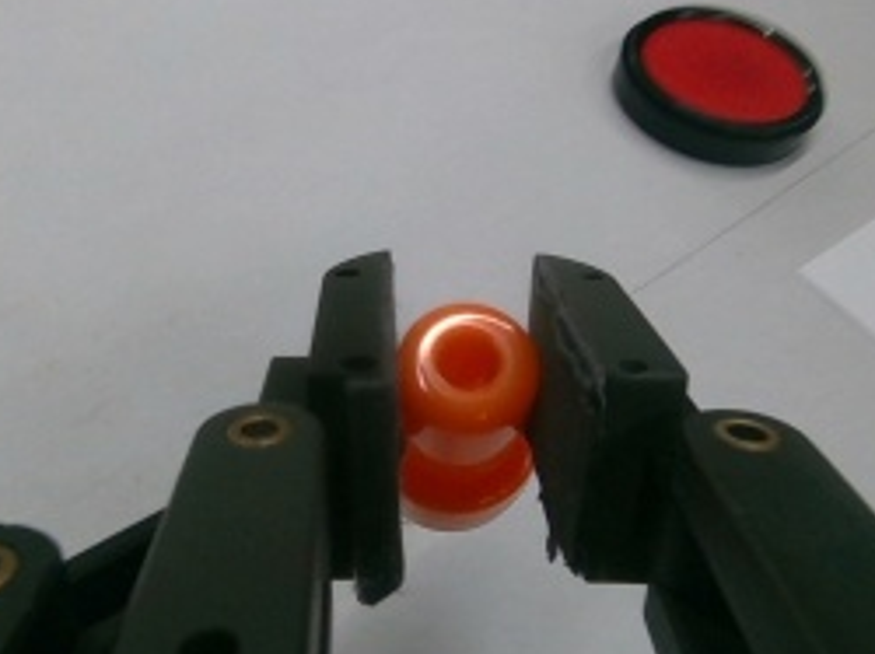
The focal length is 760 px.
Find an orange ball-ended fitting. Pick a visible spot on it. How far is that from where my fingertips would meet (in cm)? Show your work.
Where the fingertips would meet: at (443, 359), depth ≈ 10.8 cm
Orange ball-ended fitting: at (467, 354), depth ≈ 10.7 cm
Forward = object depth − fingertip depth = 10.7 − 10.8 = -0.1 cm
Right of the fingertips ≈ 0.3 cm
Down from the fingertips ≈ -0.1 cm
Total distance = √(forward² + right² + down²) = √((-0.1)² + 0.3² + (-0.1)²) = 0.3 cm
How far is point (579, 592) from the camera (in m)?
0.164
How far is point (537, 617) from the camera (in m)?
0.160
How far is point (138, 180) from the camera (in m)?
0.216
